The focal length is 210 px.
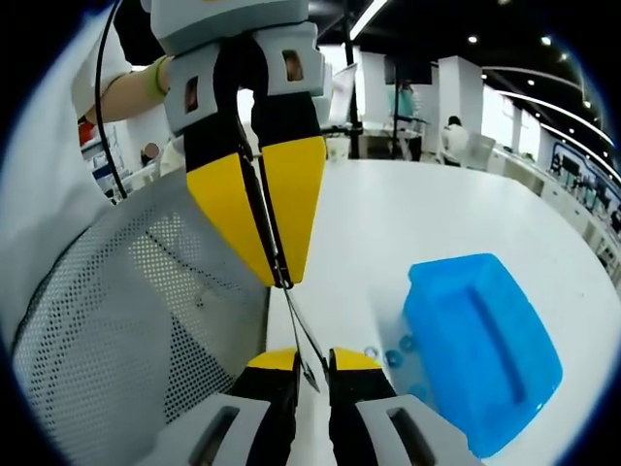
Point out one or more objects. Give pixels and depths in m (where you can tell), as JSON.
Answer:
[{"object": "white table", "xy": [388, 223], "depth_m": 0.314}, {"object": "mesh chair", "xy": [127, 331]}, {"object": "blue container", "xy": [481, 351]}, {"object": "washers", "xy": [393, 358], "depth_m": 0.148}, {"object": "tweezers", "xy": [305, 326], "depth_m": 0.182}]

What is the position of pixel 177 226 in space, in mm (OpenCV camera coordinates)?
(-125, -20, 158)

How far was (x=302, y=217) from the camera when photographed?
0.061 m

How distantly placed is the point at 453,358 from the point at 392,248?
0.184 m

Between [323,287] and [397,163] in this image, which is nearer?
[323,287]

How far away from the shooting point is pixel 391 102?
1413mm

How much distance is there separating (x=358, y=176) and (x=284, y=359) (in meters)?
0.495

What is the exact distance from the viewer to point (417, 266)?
0.161 meters

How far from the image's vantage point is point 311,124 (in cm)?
6.0

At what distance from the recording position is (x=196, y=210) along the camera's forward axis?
0.180 metres

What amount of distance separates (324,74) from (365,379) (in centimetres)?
12.4

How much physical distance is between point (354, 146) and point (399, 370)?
86.4 cm

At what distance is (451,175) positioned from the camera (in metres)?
0.545

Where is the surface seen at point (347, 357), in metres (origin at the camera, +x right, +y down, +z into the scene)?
(0.017, 0.054, 0.090)

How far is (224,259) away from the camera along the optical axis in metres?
0.197

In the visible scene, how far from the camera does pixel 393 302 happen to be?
0.196 metres

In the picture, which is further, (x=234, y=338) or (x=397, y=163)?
(x=397, y=163)
